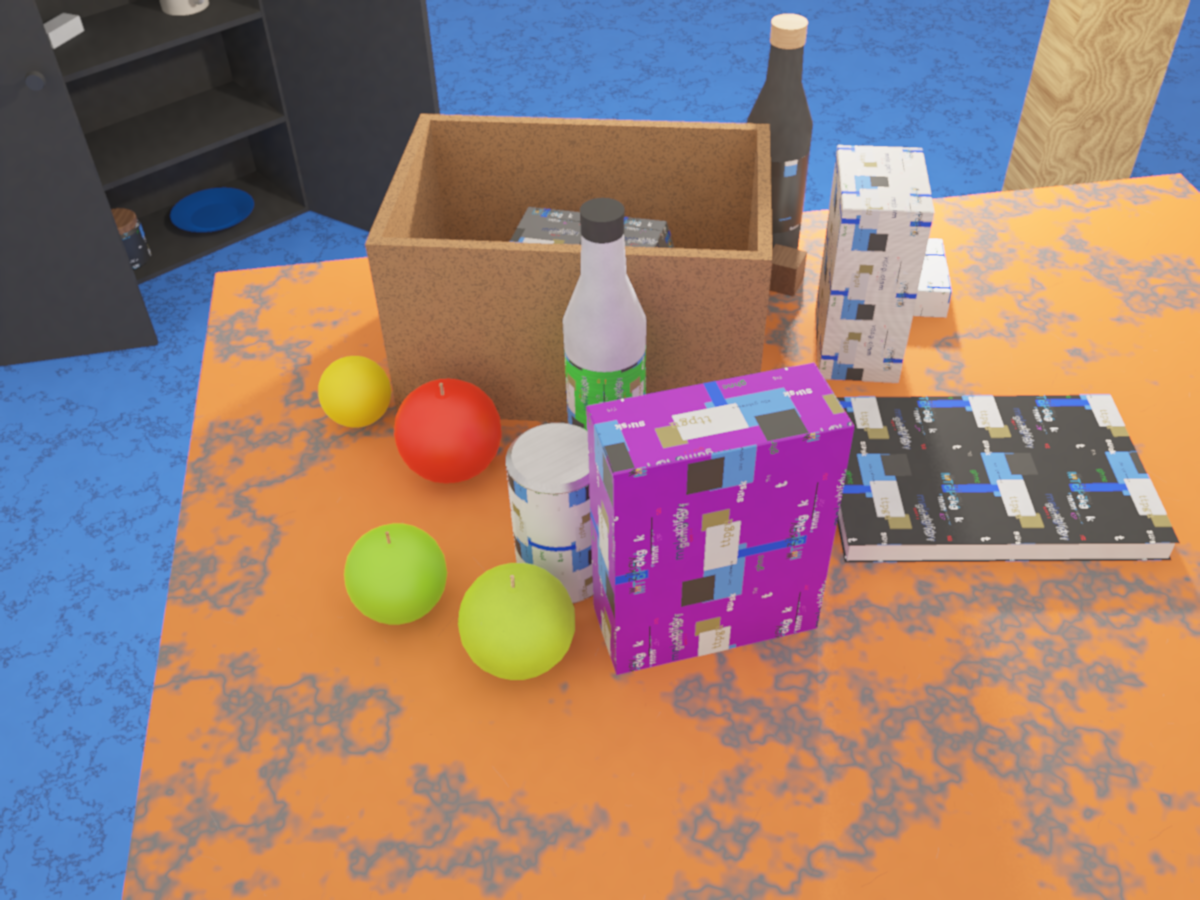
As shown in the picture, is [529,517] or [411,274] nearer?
[529,517]

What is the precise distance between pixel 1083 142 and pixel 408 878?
1892mm

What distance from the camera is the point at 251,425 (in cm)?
96.4

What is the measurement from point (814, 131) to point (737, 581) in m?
2.017

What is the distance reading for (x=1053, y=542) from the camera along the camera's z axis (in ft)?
2.716

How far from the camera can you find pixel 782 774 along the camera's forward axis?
2.363 ft

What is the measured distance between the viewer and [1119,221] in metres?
1.159

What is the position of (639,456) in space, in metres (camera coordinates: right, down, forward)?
(0.022, 0.004, 0.652)

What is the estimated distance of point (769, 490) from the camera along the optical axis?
2.252 feet

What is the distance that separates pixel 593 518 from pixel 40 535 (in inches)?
50.85

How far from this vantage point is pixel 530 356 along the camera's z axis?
91.3cm

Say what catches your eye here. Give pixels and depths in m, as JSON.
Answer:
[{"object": "box", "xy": [714, 513], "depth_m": 0.687}]

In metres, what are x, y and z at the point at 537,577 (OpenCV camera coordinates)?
(-0.041, 0.083, 0.751)

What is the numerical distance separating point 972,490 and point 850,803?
10.92 inches

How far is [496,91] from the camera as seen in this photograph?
8.922 ft

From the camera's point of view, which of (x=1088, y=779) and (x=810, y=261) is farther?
(x=810, y=261)

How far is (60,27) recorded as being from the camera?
6.465 feet

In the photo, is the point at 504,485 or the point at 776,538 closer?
the point at 776,538
